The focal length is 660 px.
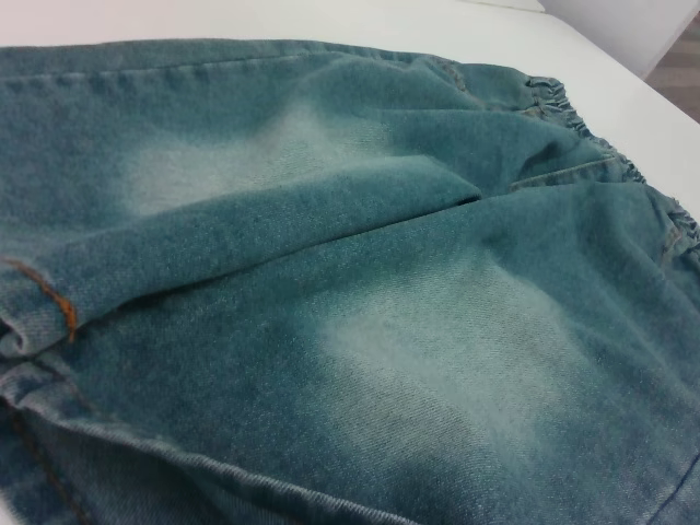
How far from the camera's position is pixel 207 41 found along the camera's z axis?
1.254ft

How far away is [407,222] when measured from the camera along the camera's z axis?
0.297 m

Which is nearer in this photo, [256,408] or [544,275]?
[256,408]

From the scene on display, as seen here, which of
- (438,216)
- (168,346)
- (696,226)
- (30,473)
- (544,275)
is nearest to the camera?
(30,473)

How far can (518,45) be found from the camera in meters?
0.709

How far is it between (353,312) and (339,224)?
3.7 centimetres

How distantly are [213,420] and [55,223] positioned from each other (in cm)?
9.9

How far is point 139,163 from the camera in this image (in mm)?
296

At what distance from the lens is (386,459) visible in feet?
0.760

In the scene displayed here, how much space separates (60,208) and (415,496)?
168 mm

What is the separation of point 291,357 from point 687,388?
22.5 centimetres

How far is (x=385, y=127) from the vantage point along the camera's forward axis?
393 millimetres

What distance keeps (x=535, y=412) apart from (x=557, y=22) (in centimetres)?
72.4

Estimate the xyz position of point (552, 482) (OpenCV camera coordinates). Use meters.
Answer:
(0.081, 0.083, 0.258)

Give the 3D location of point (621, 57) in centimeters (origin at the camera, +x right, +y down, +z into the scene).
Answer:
(38.0, -28.6, 91.8)

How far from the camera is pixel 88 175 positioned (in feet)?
0.903

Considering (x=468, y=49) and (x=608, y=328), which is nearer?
(x=608, y=328)

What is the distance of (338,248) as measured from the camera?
0.869 ft

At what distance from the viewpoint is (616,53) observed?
0.920 m

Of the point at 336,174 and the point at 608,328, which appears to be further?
the point at 608,328

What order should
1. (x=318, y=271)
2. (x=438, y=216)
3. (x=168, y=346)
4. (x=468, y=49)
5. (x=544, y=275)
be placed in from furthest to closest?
(x=468, y=49) > (x=544, y=275) > (x=438, y=216) > (x=318, y=271) > (x=168, y=346)

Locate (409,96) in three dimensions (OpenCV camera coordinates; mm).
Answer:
(43, -109, 428)

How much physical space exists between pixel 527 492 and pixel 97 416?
155 mm
